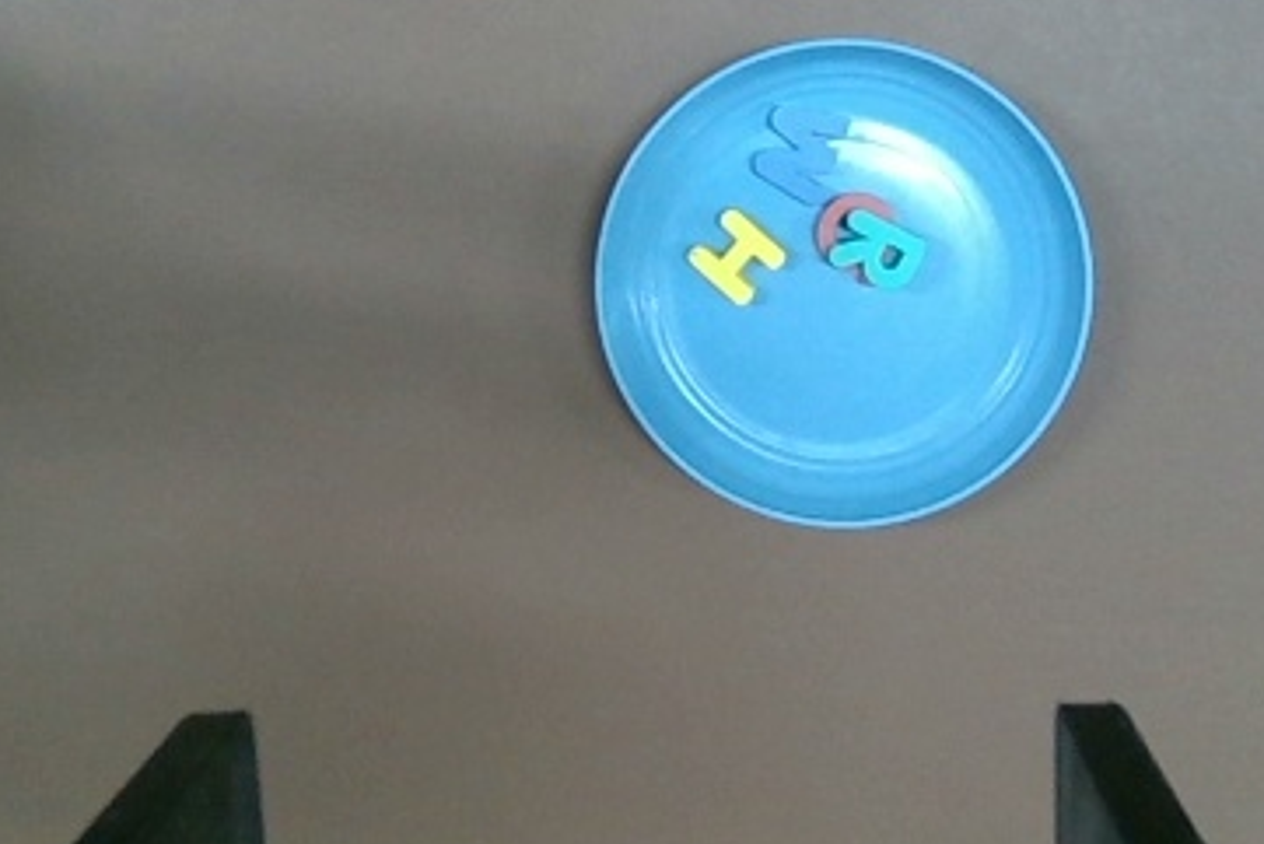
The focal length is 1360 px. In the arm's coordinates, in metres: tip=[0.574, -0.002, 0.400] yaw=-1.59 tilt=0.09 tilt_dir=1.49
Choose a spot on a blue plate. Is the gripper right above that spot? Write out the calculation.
Blue plate: pixel (849, 246)
Where the gripper would land: (801, 270)
Error right in the image: about 0.020 m
Error up in the image: about 0.010 m
Image right, in the arm's axes = (cos(yaw), sin(yaw)) = (cos(-1.59), sin(-1.59)) = (-0.019, -1.000)
Image up, in the arm's axes = (-sin(yaw), cos(yaw)) = (1.000, -0.019)
Move = error right * image right + error up * image up = 0.020 * (-0.019, -1.000) + 0.010 * (1.000, -0.019) = (0.010, -0.020) m
New position = tip + move = (0.574, -0.002) + (0.010, -0.020) = (0.584, -0.022) m
Distance to move = sqrt(0.010^2 + (-0.020)^2) = 0.022 m
Lined up (within 0.02 m)? 0.022 >= 0.02, so no
